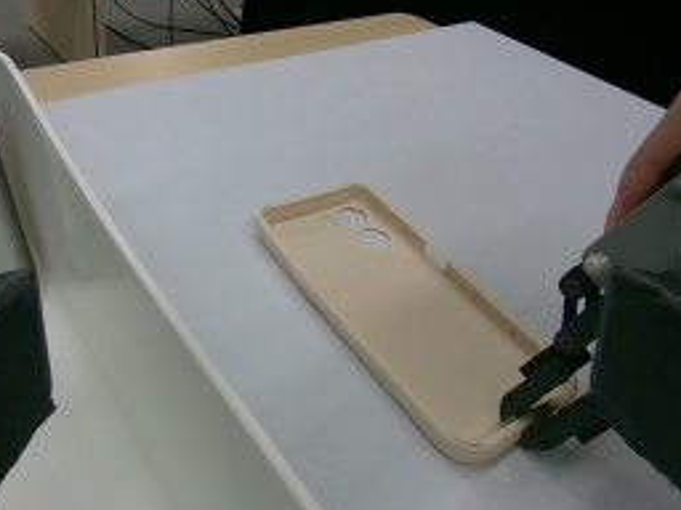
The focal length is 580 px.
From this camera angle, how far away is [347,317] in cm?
28.3

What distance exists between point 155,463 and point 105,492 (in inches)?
0.85

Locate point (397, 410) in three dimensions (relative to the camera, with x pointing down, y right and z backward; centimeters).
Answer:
(6.6, 2.3, -24.9)

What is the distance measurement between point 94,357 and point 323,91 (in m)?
0.314

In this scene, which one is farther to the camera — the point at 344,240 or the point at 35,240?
the point at 344,240

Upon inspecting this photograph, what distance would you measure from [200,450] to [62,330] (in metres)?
0.122

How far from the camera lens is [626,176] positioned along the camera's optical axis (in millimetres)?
199

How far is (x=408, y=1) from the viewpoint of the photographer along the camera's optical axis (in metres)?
1.366

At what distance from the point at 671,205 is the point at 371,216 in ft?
0.708

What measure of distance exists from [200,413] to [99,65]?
0.431 metres

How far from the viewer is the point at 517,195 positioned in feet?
1.336

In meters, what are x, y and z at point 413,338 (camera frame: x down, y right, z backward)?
(0.040, 0.034, -0.284)

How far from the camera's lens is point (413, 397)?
249 millimetres

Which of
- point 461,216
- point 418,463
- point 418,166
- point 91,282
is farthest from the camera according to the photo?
point 418,166

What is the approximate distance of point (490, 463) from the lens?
0.789 ft

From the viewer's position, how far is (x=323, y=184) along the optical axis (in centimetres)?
36.9

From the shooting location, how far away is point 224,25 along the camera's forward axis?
1946 millimetres

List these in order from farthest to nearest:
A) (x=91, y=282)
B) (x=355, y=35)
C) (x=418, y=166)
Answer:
(x=355, y=35) > (x=418, y=166) > (x=91, y=282)

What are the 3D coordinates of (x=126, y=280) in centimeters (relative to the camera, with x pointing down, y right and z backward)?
(0.7, -6.0, -15.5)

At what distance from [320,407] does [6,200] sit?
0.527 ft

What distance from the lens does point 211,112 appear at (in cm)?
40.8

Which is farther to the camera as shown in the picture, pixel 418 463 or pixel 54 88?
pixel 54 88
